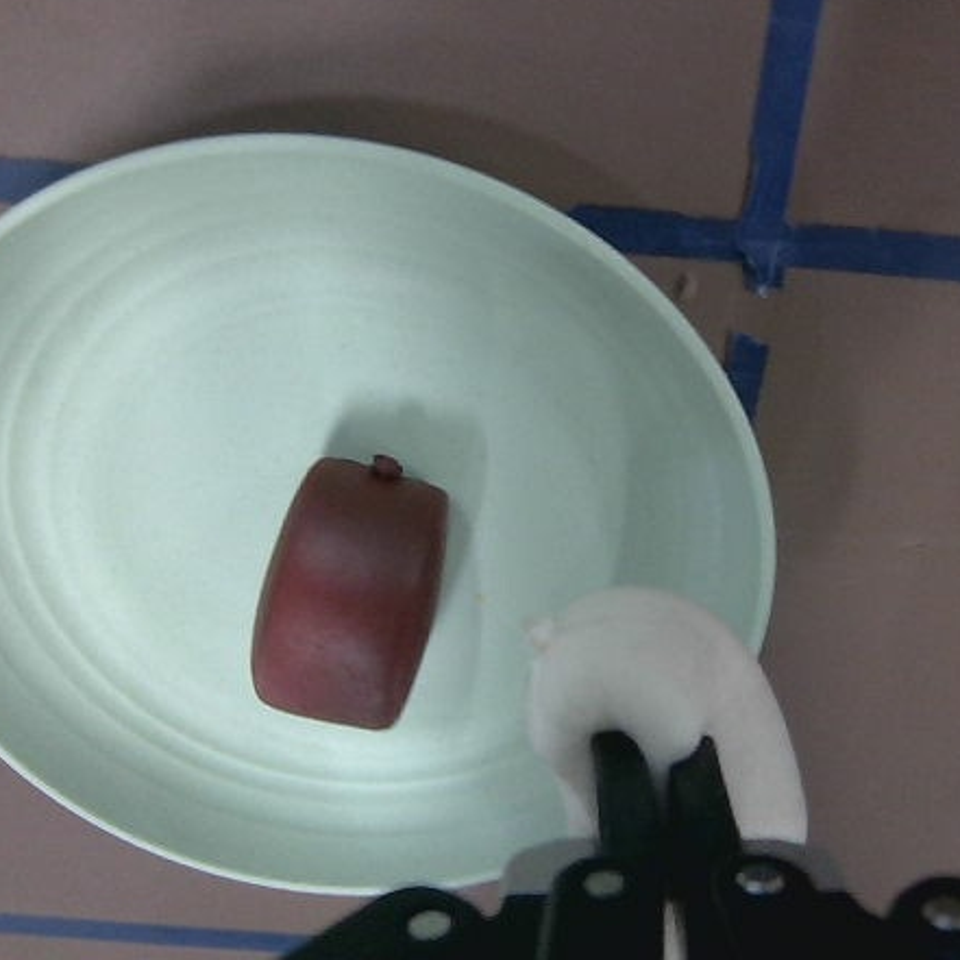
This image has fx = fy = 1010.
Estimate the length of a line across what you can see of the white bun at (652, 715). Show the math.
Actual size ≈ 4.4 cm
Edges: (527, 715), (782, 715)
Apparent size = 782 - 527 = 255 px
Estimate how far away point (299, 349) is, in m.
0.23
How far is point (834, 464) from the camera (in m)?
0.24
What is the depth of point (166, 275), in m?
0.22
